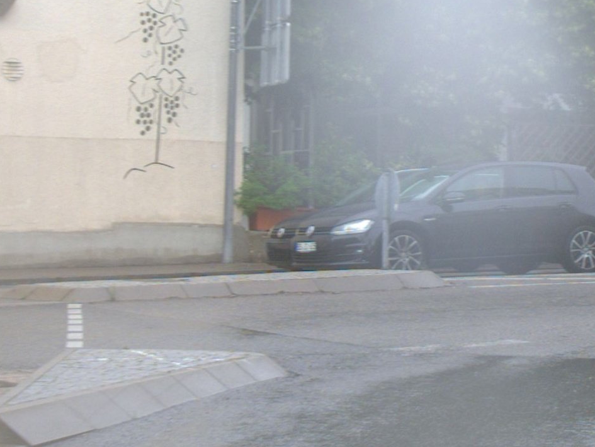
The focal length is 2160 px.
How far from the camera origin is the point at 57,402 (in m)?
11.3

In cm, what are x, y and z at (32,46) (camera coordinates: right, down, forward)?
(-391, -259, 3166)

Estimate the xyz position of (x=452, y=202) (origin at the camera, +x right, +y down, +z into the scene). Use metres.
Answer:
(1.87, -0.25, 26.04)

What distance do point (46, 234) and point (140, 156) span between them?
6.38 ft

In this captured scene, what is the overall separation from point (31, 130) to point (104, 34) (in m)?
1.85

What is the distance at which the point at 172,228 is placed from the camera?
3252 cm

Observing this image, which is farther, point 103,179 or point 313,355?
point 103,179

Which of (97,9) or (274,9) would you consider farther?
(274,9)

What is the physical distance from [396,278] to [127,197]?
33.7ft

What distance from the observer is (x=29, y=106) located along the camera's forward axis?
3162 centimetres

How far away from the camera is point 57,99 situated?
3181cm

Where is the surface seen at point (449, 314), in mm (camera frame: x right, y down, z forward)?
(1341, 798, 19202)

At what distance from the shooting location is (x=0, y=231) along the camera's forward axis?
3137 centimetres

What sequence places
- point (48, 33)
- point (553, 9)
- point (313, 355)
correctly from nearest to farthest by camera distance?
point (313, 355)
point (48, 33)
point (553, 9)

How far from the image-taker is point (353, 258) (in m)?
25.8

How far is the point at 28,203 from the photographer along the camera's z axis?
3161 centimetres

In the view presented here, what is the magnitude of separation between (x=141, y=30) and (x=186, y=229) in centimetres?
305

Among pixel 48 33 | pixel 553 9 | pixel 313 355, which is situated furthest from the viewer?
pixel 553 9

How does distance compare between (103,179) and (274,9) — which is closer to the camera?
(103,179)

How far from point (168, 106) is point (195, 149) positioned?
30.1 inches

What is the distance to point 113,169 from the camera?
32.2 m

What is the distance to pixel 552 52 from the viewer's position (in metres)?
35.5

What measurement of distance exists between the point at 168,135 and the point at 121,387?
20768mm
